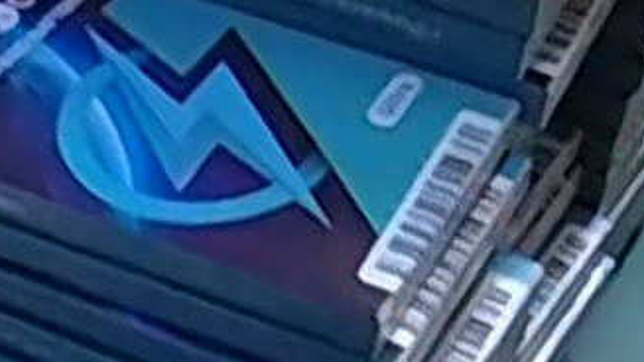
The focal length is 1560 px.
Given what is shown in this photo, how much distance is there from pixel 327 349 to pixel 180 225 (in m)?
0.040

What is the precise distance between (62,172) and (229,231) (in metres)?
0.039

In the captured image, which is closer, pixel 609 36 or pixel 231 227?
pixel 231 227

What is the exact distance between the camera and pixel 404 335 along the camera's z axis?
0.320 m

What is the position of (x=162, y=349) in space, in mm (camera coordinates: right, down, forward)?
(-34, 36, 341)

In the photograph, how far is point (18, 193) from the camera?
13.20 inches

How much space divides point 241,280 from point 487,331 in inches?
2.76

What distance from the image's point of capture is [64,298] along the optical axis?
13.65 inches

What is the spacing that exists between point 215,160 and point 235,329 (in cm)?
3.7

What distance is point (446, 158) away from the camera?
1.121ft

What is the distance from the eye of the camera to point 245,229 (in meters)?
0.323

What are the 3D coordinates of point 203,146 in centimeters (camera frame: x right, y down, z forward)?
(-2.5, -0.7, 34.0)

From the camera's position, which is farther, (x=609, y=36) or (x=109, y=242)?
(x=609, y=36)

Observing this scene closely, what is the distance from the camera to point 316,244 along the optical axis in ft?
1.056

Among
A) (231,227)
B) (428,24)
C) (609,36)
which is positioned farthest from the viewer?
(609,36)

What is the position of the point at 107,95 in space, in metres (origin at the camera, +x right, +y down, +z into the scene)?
(-0.048, -0.019, 0.354)

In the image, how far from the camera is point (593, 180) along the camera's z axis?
0.455 metres

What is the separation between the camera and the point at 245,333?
329 millimetres

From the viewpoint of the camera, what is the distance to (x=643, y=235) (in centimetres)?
53.0

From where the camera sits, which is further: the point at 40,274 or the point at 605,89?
the point at 605,89

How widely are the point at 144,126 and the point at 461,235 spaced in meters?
0.074

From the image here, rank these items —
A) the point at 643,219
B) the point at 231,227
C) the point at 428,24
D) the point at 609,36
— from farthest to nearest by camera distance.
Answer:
the point at 643,219
the point at 609,36
the point at 428,24
the point at 231,227

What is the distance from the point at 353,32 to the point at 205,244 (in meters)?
0.073
